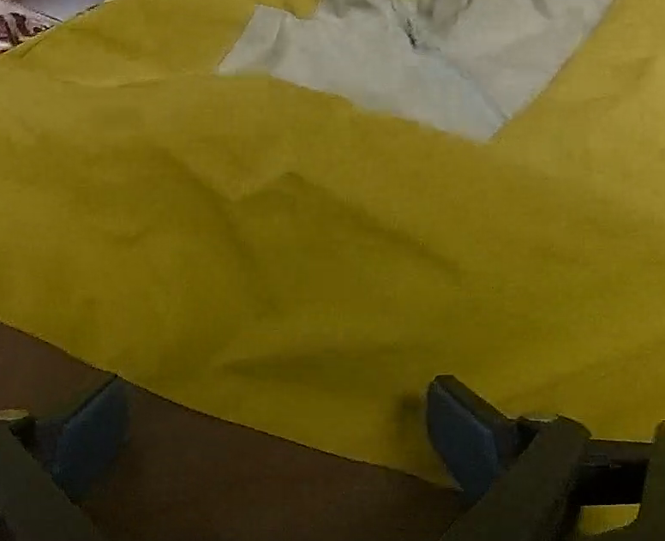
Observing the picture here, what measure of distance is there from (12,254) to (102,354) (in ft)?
0.15

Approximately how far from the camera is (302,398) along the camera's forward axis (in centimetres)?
15.9

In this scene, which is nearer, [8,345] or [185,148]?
[8,345]

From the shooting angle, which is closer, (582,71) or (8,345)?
(8,345)

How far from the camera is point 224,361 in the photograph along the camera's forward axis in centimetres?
16.5

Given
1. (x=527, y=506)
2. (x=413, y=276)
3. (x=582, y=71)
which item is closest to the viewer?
(x=527, y=506)

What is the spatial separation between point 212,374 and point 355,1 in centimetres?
18.7

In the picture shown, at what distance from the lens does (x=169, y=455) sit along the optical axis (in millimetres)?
146

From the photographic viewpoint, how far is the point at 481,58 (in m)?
0.27

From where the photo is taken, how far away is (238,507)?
0.451ft

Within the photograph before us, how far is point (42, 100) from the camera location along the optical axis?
22.3 centimetres

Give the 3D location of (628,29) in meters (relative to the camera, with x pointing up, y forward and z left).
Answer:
(0.103, 0.247, -0.133)

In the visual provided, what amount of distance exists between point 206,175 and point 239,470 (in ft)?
0.28

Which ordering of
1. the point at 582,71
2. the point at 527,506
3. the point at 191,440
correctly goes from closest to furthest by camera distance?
the point at 527,506
the point at 191,440
the point at 582,71

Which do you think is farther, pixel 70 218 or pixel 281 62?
pixel 281 62

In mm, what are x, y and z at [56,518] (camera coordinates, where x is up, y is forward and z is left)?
(-30, 68, 32)

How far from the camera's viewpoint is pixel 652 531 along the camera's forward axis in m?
0.07

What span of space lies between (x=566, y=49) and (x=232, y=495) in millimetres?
235

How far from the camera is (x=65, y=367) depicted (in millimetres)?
157

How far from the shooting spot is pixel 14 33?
317mm

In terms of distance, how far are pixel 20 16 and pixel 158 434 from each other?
0.981ft

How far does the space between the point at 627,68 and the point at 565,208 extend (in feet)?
0.33

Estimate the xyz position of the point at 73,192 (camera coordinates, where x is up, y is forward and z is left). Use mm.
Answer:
(24, 189, 81)
